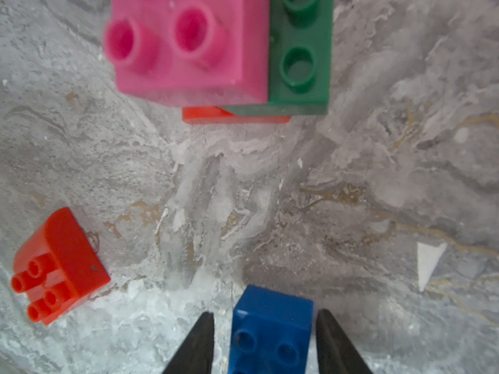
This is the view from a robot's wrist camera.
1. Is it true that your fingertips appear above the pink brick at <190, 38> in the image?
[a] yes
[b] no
b
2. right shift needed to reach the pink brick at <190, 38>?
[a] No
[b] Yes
a
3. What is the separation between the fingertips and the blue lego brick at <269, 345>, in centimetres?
0.8 centimetres.
